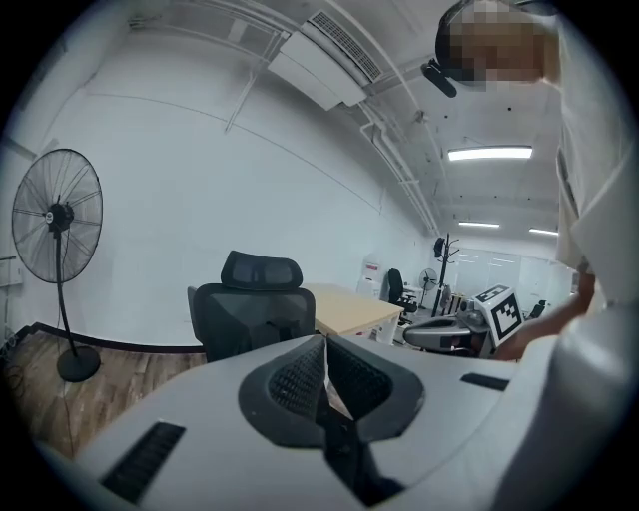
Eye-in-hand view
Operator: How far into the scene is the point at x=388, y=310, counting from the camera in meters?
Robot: 1.176 m.
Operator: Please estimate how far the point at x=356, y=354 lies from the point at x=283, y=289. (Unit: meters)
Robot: 0.627 m.
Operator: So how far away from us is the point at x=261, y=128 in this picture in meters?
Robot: 1.186 m.
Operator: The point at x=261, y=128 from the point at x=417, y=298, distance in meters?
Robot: 4.020 m.
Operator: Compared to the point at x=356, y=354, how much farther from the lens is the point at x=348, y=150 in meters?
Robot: 1.916 m.
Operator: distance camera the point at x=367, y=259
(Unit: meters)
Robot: 2.457 m.
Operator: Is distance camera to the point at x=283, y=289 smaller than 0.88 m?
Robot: Yes.
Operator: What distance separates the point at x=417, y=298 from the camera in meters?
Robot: 2.998 m.
